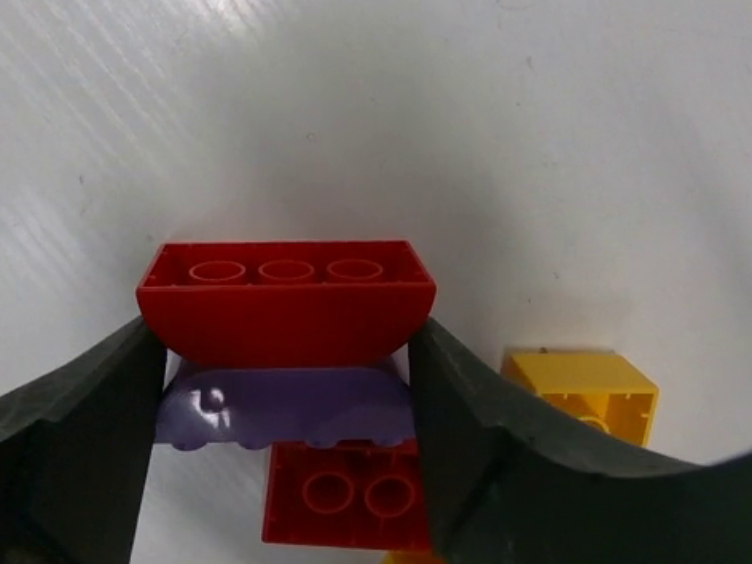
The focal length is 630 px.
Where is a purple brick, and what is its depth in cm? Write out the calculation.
Position in the image: (316, 405)
Edges: (285, 370), (285, 440)
Size in pixels = 440 - 370 = 70 px
Real size ≈ 1.5 cm
Depth = focal length · real size / size in pixels = 630 · 1.5 / 70 = 13.5 cm
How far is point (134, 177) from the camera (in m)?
0.152
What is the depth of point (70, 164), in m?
0.150
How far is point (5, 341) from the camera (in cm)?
16.3
